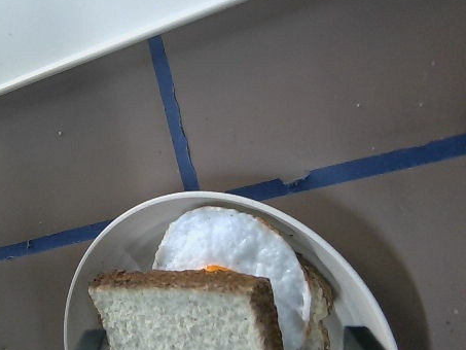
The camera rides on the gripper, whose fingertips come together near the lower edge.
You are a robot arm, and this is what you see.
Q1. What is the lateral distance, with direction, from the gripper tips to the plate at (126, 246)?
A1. Left 5.0 cm.

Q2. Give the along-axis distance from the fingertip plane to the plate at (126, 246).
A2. 13.2 cm.

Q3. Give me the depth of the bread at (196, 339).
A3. 24.7 cm.

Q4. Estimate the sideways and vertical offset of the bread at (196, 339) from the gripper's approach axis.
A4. Left 0.8 cm; down 3.7 cm.

